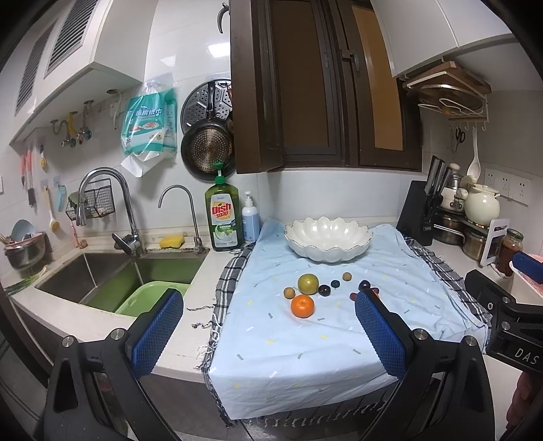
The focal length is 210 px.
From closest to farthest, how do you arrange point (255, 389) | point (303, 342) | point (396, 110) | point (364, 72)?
1. point (255, 389)
2. point (303, 342)
3. point (364, 72)
4. point (396, 110)

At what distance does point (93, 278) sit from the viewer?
795 mm

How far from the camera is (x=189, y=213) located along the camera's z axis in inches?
30.43

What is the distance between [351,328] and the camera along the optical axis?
336mm

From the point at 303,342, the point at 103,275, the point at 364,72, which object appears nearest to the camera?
the point at 303,342

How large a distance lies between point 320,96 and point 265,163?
0.549m

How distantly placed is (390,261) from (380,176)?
36.1 cm

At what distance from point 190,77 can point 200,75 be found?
0.039 metres

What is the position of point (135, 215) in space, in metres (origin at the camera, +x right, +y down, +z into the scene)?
(-0.581, -0.064, 0.774)

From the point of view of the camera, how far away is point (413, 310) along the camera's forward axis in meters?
0.339

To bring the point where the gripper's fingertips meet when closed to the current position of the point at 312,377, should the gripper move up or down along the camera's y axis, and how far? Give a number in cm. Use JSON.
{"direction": "down", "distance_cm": 18.9}

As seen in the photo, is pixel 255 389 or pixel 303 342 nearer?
pixel 255 389

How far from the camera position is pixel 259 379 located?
0.259 metres

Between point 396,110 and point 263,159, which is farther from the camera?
point 396,110

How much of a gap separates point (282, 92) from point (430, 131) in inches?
26.97

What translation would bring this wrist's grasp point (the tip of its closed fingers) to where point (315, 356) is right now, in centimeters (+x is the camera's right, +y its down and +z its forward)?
(7.4, 16.7, 15.4)

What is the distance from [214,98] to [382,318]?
0.778 metres

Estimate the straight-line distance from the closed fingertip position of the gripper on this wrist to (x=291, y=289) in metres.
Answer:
0.330

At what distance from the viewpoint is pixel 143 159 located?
1.988 feet

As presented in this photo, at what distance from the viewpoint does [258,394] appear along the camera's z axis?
263 mm

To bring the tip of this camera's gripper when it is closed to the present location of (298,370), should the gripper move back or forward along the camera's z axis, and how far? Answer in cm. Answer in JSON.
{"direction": "forward", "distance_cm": 13.4}

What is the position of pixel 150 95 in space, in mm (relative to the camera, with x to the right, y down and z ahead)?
(-464, -528, 588)

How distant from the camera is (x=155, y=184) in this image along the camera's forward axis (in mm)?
730

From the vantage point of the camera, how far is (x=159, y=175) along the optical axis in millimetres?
719

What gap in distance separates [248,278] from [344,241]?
363mm

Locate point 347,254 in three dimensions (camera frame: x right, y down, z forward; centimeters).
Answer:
(20.8, 6.4, 52.6)

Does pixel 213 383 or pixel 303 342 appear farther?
pixel 303 342
